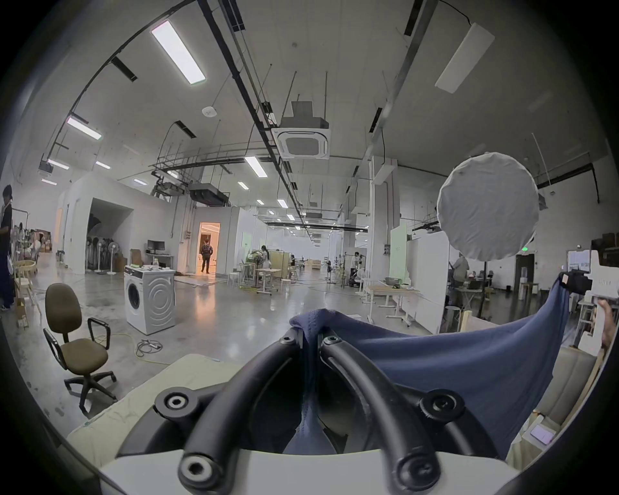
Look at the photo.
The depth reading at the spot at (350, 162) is 6.59 meters.
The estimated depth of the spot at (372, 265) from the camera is 5.79 meters.
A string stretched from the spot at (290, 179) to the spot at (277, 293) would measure 5.35 meters.
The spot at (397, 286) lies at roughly 3.44 meters from the camera.
